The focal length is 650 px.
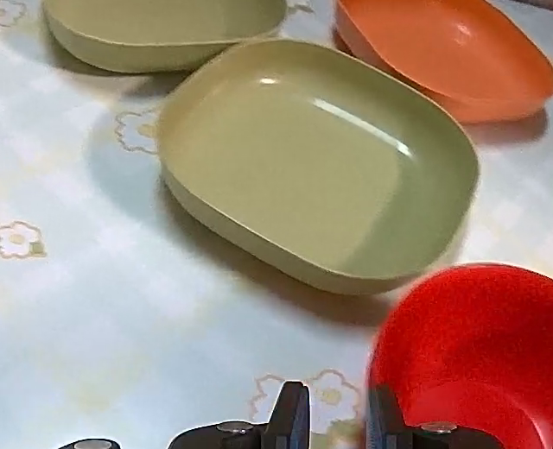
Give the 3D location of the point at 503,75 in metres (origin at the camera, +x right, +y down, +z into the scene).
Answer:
(0.147, -0.099, 0.401)

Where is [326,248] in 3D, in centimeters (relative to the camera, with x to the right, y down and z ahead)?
(2.1, 1.0, 26.9)

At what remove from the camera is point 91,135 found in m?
0.286

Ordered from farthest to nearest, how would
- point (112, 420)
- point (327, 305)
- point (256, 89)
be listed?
point (256, 89)
point (327, 305)
point (112, 420)

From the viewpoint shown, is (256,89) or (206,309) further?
(256,89)

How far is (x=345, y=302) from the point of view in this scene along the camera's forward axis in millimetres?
256

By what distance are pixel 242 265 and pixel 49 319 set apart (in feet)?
0.259

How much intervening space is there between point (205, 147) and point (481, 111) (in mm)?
154

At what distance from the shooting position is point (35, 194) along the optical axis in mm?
258

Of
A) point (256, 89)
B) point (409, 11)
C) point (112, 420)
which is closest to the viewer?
point (112, 420)

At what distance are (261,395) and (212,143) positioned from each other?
0.119 metres

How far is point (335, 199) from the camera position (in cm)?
28.8

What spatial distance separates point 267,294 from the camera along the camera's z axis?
0.825 feet

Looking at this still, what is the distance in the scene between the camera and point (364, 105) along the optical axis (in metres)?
0.323

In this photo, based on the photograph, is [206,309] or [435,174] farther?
[435,174]

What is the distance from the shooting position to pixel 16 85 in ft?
0.975

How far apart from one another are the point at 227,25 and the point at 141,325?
0.200 meters

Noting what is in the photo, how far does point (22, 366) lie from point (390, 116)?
210mm

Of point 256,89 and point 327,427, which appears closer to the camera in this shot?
point 327,427

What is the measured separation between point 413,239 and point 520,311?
0.264 feet

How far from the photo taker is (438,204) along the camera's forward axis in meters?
0.290

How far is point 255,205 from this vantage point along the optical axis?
274 mm

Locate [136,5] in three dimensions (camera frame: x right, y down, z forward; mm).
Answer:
(-82, -125, 352)
